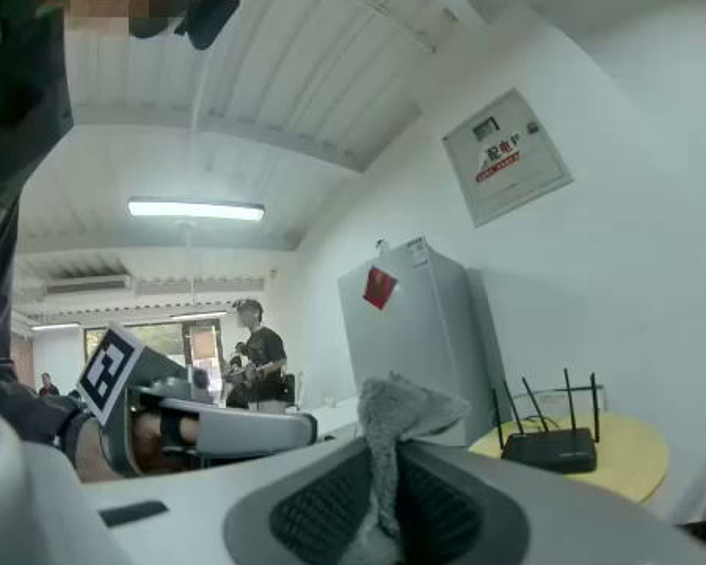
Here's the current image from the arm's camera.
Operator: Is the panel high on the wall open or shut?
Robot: The panel on the wall is shut.
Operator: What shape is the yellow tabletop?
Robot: The yellow tabletop is rounded.
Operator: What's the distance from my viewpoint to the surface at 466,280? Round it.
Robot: ~4 feet.
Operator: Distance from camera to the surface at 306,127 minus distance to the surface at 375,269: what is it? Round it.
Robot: ~3 feet.
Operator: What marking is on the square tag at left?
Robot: A black and white blocky pattern
